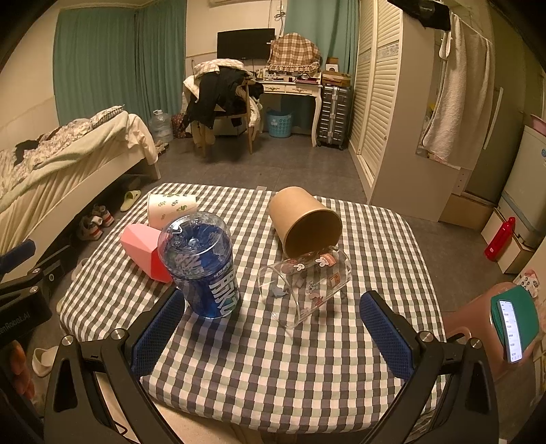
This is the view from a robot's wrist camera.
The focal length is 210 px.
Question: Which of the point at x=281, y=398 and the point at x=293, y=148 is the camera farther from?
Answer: point at x=293, y=148

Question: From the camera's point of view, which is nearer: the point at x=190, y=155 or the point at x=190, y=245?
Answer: point at x=190, y=245

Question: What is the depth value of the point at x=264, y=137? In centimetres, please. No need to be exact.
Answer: 239

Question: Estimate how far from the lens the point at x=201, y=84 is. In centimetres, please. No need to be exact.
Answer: 126

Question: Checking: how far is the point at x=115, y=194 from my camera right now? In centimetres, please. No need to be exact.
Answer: 138

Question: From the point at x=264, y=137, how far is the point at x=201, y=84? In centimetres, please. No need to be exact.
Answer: 121

